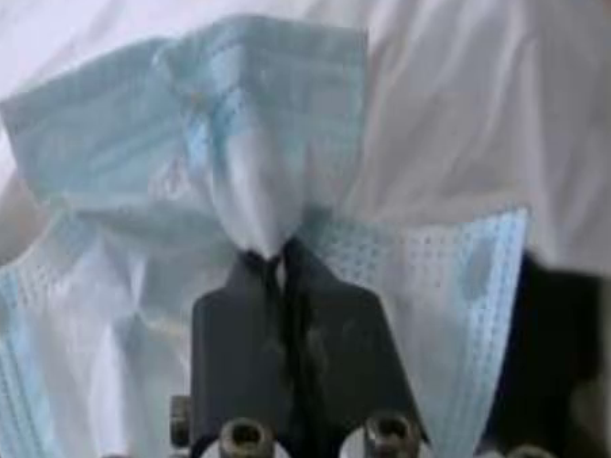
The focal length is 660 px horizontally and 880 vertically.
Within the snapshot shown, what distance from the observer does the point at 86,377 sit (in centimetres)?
14.0

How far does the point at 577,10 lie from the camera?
0.621 meters

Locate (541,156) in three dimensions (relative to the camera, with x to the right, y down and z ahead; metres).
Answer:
(0.187, -0.043, 0.565)

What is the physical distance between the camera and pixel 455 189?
57.7 centimetres

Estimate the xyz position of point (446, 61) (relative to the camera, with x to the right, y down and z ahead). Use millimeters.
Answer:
(114, -103, 572)

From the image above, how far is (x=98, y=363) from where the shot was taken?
0.458 feet

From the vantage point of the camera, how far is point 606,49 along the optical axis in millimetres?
639

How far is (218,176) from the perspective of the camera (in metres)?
0.136

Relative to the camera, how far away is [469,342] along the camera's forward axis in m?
0.143

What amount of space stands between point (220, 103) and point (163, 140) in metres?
0.014

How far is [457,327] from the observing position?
5.70 inches

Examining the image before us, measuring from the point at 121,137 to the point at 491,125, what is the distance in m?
0.470

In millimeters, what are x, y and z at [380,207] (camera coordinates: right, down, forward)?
(62, -13, 580)

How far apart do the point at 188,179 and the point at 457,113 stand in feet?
1.511

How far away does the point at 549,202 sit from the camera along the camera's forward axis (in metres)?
0.562
